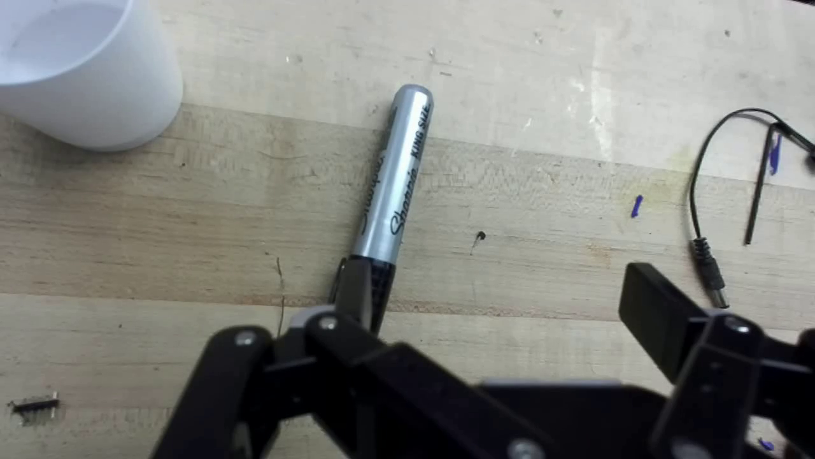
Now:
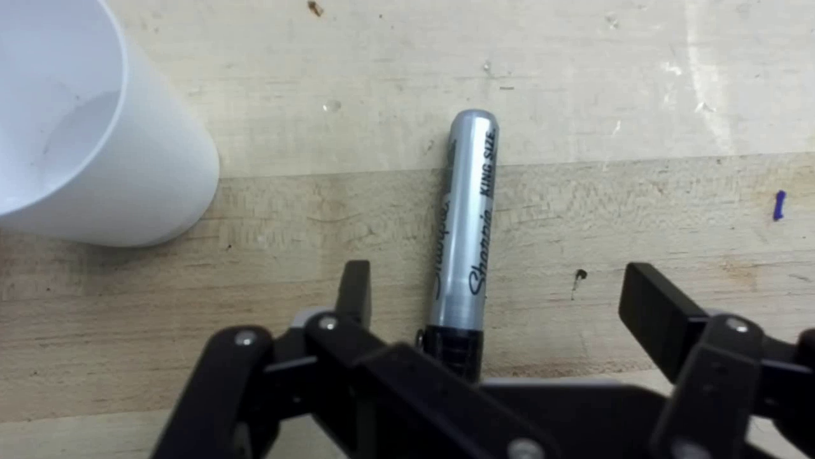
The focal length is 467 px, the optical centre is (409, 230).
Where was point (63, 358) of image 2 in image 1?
[7, 240]
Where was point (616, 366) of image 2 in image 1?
[496, 311]
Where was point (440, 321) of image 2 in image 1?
[362, 252]
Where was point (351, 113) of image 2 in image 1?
[310, 68]
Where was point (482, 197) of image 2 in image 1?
[412, 158]
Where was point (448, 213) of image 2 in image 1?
[382, 166]
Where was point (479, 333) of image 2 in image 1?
[392, 266]
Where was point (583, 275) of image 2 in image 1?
[482, 237]
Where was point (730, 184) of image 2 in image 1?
[605, 184]
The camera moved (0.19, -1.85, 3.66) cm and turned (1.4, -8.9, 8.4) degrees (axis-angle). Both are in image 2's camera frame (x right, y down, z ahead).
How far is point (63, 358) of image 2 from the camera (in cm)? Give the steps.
Same point in image 1: (7, 240)
Lens distortion: small
Without the rotation = (7, 240) rotated by (-1.4, 8.9, -8.4) degrees = (124, 297)
Disparity in x = 124 - 63 = 61 px
Pixels from centre = 124 - 409 = -285 px
Depth = (focal length * move right - pixels from centre * move ahead) / disparity = (467 * 0.19 - (-285) * 3.66) / 61 = (88.73 - (-1043.1)) / 61 = 1131.83 / 61 = 18.6 cm
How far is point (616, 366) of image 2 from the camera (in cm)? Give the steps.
Same point in image 1: (496, 311)
Lens distortion: small
Without the rotation = (496, 311) rotated by (-1.4, 8.9, -8.4) degrees = (587, 307)
Disparity in y = 307 - 366 = -59 px
Pixels from centre = 307 - 230 = 77 px
Depth = (focal length * move down - pixels from centre * move ahead) / disparity = (467 * (-1.85) - 77 * 3.66) / (-59) = (-863.95 - 281.82) / (-59) = -1145.77 / (-59) = 19.4 cm
